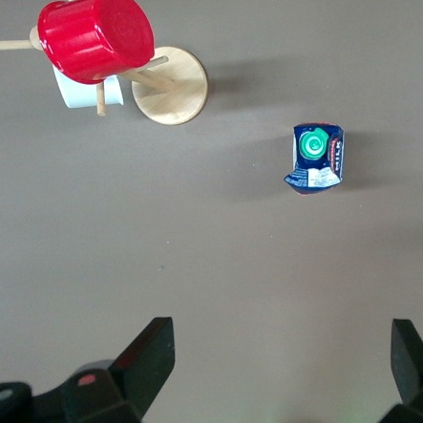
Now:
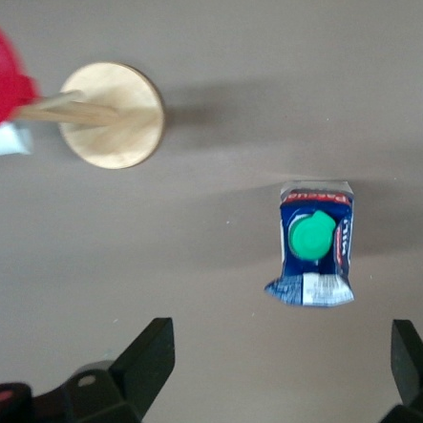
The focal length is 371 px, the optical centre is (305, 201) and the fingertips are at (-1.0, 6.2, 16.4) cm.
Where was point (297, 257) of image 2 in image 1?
[304, 157]
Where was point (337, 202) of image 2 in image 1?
[330, 125]
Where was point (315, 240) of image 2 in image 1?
[316, 146]
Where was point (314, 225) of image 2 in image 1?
[315, 136]
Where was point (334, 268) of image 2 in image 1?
[328, 164]
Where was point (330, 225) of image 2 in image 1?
[325, 137]
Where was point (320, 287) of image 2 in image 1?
[319, 178]
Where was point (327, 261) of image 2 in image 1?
[323, 160]
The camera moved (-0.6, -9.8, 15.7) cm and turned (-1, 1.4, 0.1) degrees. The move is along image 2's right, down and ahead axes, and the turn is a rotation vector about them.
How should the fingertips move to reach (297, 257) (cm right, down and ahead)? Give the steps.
In image 1: (304, 157)
Lens distortion: small
Corrected for the turn = (304, 157) rotated by (1, -1.4, -0.1) degrees = (295, 150)
Disparity in y = 150 − 257 = -107 px
Pixels from centre = 150 − 201 = -51 px
Depth = (focal length × move down − pixels from centre × move ahead) ÷ disparity = (371 × (-9.8) − (-51) × 15.7) ÷ (-107) = (-3635.8 − (-800.7)) ÷ (-107) = -2835.1 ÷ (-107) = 26.5 cm
Right of the camera = (x − centre x) × depth ÷ focal length = (297 − 305) × 26.5 ÷ 371 = -0.6 cm
Down from the camera = (y − centre y) × depth ÷ focal length = (257 − 201) × 26.5 ÷ 371 = 4.0 cm
From the fingertips = (right, down, depth) − fingertips = (-0.6, 4.0, 26.5) − (-1.0, 6.2, 16.4) = (0.4, -2.2, 10.1) cm
Between the fingers? no
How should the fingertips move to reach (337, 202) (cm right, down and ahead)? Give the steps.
In image 1: (330, 125)
Lens distortion: small
Corrected for the turn = (330, 125) rotated by (1, -1.4, -0.1) degrees = (321, 118)
Disparity in y = 118 − 202 = -84 px
Pixels from centre = 118 − 201 = -83 px
Depth = (focal length × move down − pixels from centre × move ahead) ÷ disparity = (371 × (-9.8) − (-83) × 15.7) ÷ (-84) = (-3635.8 − (-1303.1)) ÷ (-84) = -2332.7 ÷ (-84) = 27.8 cm
Right of the camera = (x − centre x) × depth ÷ focal length = (337 − 305) × 27.8 ÷ 371 = 2.4 cm
Down from the camera = (y − centre y) × depth ÷ focal length = (202 − 201) × 27.8 ÷ 371 = 0.1 cm
From the fingertips = (right, down, depth) − fingertips = (2.4, 0.1, 27.8) − (-1.0, 6.2, 16.4) = (3.4, -6.1, 11.4) cm
Between the fingers? no
